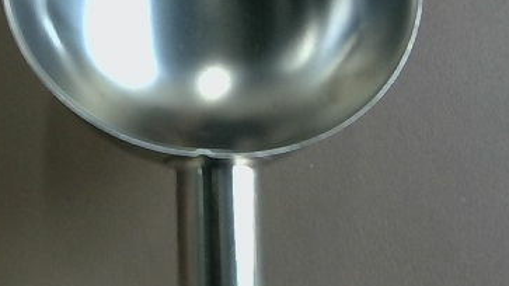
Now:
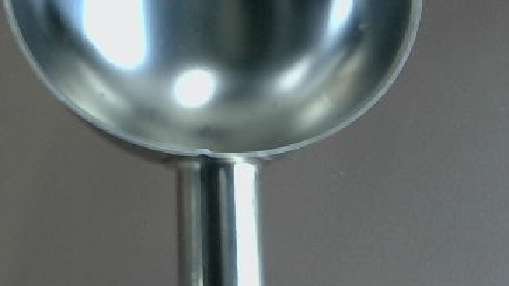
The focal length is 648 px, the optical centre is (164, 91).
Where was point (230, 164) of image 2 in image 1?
moved
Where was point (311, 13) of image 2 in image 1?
moved
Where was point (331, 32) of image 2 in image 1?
moved
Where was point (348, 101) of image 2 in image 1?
moved
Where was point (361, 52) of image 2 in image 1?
moved
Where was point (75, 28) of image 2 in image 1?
moved
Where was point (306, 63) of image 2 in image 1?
moved
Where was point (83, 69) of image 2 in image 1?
moved
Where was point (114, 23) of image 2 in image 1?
moved
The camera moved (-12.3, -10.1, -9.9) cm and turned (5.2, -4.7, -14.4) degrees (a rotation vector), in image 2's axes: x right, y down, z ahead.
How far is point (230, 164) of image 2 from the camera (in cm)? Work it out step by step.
In image 1: it moved, so can't triangulate
Depth by eye ≈ 10.5 cm
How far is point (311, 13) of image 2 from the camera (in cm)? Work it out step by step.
In image 1: it moved, so can't triangulate
Depth by eye ≈ 15.0 cm
